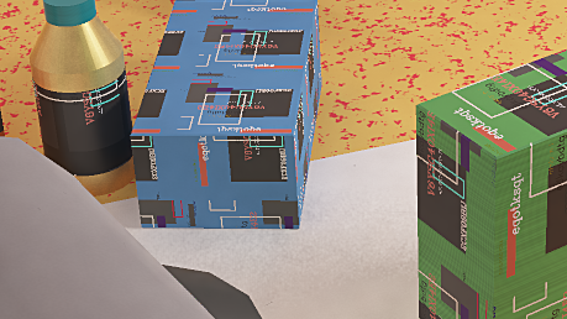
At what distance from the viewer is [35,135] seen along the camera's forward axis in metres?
1.077

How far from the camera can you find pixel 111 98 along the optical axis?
0.985 m

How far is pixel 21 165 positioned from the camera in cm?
49.6

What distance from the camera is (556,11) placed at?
118.2 centimetres

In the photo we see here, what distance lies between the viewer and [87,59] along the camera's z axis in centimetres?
96.8

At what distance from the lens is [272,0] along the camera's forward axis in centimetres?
107.4

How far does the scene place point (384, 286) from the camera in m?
0.912
